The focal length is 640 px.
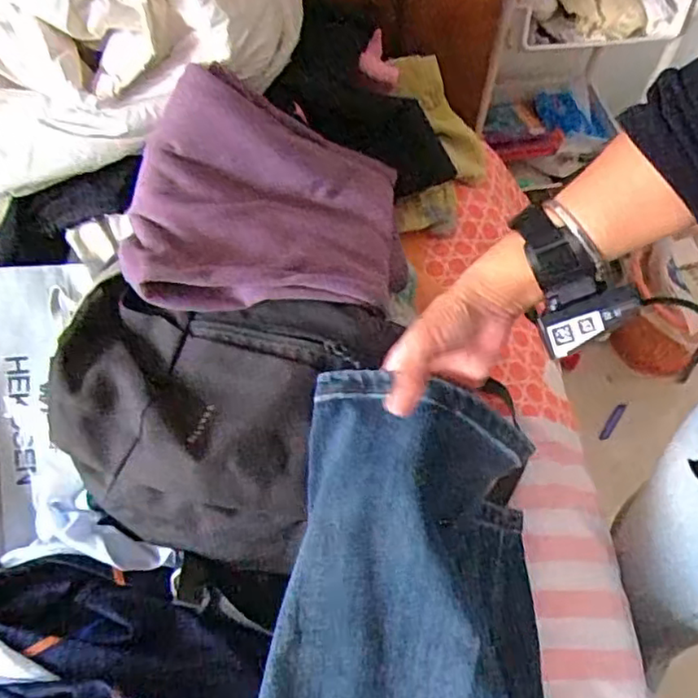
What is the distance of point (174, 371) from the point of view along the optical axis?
1.674 feet

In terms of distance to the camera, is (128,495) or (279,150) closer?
(128,495)

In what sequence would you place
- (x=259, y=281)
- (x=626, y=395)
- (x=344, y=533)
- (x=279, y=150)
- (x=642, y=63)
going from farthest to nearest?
(x=626, y=395) > (x=642, y=63) > (x=279, y=150) > (x=259, y=281) > (x=344, y=533)

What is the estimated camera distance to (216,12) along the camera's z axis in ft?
1.754

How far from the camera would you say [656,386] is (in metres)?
1.182

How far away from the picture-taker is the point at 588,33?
2.790ft

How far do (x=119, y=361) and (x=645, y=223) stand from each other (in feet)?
1.280

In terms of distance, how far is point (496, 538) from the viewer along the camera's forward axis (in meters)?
0.551

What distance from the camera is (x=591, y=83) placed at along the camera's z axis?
1.130 metres

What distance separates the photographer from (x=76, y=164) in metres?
0.568

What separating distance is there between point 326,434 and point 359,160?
0.318 metres

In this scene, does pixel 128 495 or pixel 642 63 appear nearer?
pixel 128 495

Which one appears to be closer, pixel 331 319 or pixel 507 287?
pixel 507 287

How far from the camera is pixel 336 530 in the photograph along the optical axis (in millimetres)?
430

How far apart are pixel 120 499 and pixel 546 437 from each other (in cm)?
39.2

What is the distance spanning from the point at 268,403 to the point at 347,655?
18.2 centimetres

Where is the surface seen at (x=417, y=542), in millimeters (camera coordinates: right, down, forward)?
(46, 129, 429)

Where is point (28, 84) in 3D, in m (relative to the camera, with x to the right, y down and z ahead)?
(-0.274, -0.227, 0.557)

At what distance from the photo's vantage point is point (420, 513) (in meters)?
0.427

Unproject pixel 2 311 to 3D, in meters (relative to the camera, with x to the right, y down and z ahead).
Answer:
(-0.302, -0.032, 0.573)

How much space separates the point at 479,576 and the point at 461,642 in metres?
0.100

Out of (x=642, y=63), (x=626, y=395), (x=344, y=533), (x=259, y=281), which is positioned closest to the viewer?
(x=344, y=533)

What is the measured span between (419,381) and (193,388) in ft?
0.621
